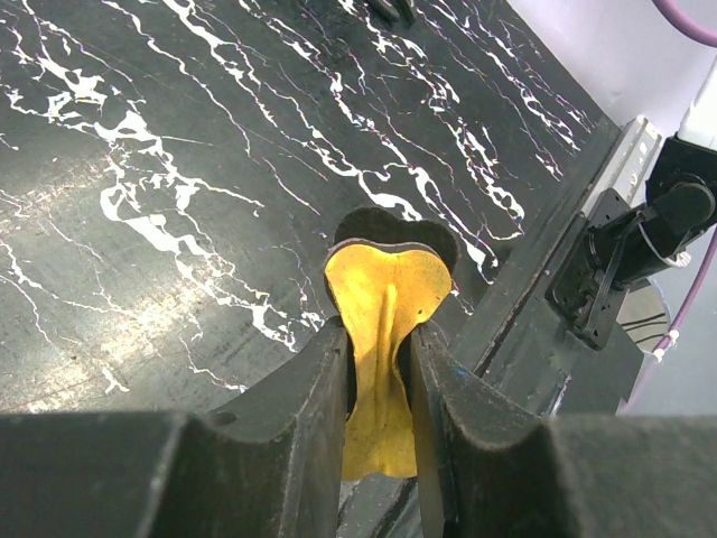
> Identify whichever of the spot at [176, 159] and the spot at [621, 362] lies farther from the camera.
(A) the spot at [176, 159]
(B) the spot at [621, 362]
B
> What's the depth to the spot at [47, 465]?
(A) 12.9 centimeters
(B) 3.2 centimeters
(C) 6.4 centimeters
(D) 25.7 centimeters
B
> Which one is closer up, the spot at [648, 262] or the spot at [426, 406]?
(A) the spot at [648, 262]
(B) the spot at [426, 406]
B
> Depth estimate for the spot at [254, 57], please.
(A) 16.8 centimeters
(B) 36.1 centimeters
B
> how far the spot at [648, 262] from the spot at [47, 465]
(A) 74.1 centimeters
(B) 46.0 centimeters
B
> So how far is the spot at [621, 362] from the spot at [176, 159]?
(A) 20.2 centimeters
(B) 39.5 centimeters
(C) 77.2 centimeters
B
